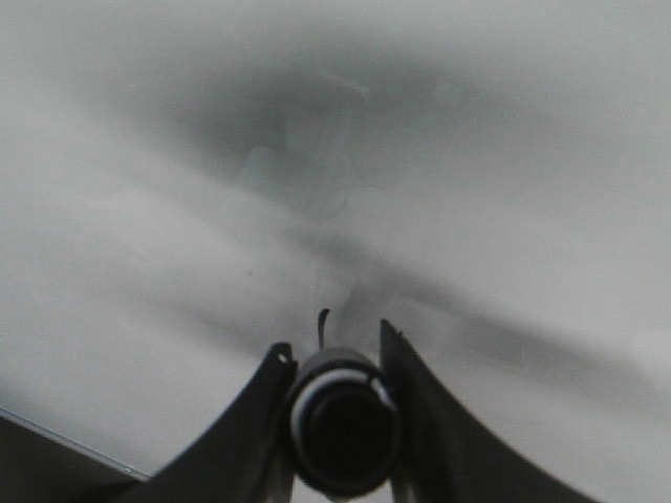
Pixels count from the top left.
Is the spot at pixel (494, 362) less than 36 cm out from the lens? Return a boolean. true
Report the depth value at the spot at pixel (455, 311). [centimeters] Maybe 18.7 cm.
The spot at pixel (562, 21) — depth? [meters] Its depth is about 0.157 m.
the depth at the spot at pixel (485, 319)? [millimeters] Estimated at 187 mm.
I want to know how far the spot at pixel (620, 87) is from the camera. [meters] 0.157 m.
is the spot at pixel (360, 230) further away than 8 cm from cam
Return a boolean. true
